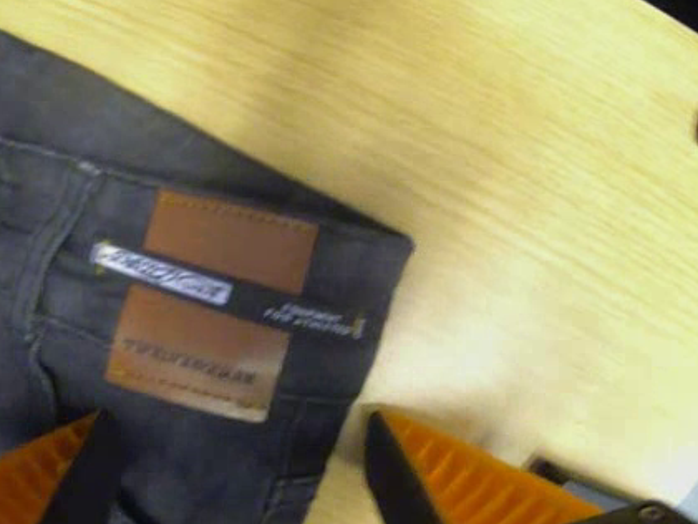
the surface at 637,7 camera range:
17.9 centimetres
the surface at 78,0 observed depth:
16.5 centimetres
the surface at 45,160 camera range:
13.8 centimetres
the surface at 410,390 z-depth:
15.6 centimetres
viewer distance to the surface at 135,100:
15.9 centimetres
